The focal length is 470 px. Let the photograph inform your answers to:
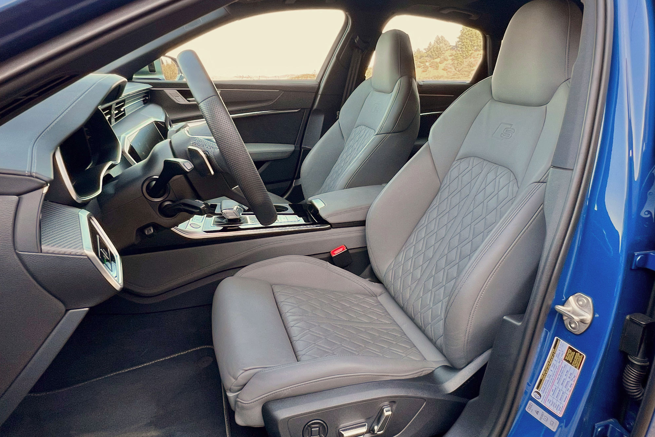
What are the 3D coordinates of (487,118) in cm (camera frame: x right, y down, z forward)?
(48, -30, 139)

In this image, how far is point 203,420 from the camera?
4.24 feet

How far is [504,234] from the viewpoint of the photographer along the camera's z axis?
39.6 inches

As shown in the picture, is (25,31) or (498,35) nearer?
(25,31)

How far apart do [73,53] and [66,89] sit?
527 mm

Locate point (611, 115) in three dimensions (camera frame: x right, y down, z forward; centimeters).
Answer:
(46, -16, 75)

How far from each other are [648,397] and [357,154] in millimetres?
1631

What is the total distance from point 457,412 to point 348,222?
87 cm

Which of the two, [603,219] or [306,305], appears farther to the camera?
[306,305]

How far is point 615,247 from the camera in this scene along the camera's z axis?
0.72m

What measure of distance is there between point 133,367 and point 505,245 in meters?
1.20

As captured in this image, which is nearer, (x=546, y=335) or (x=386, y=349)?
(x=546, y=335)

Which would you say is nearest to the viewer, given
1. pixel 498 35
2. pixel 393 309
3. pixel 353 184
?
pixel 393 309

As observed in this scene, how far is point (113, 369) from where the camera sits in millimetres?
1488

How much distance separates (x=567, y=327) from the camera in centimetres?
79

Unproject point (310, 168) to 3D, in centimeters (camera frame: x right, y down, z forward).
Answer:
(-9, -26, 249)

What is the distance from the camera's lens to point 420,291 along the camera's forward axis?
4.46 feet

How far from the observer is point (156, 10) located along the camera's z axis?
1.93ft

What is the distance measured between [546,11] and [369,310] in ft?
3.06

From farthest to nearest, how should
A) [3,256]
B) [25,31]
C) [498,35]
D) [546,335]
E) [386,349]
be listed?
[498,35]
[386,349]
[546,335]
[3,256]
[25,31]

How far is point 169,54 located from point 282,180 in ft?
3.33

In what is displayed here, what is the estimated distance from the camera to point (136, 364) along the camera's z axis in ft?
4.97

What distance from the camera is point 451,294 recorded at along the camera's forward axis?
1075mm
